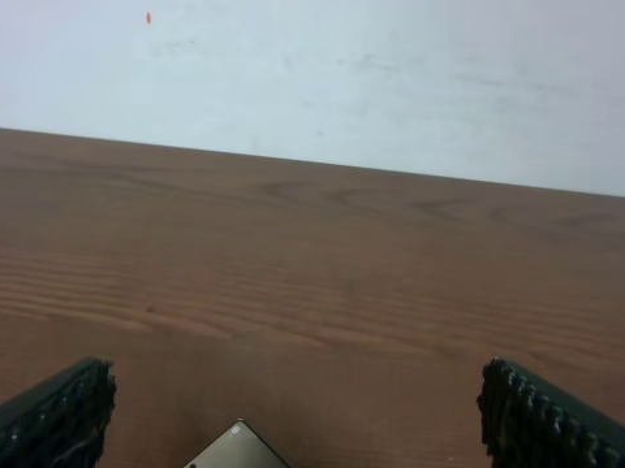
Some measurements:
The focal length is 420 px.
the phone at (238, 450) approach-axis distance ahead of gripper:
8.9 centimeters.
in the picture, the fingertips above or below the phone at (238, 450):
Above.
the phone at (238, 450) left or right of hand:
Left.
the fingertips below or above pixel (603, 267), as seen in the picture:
Below.
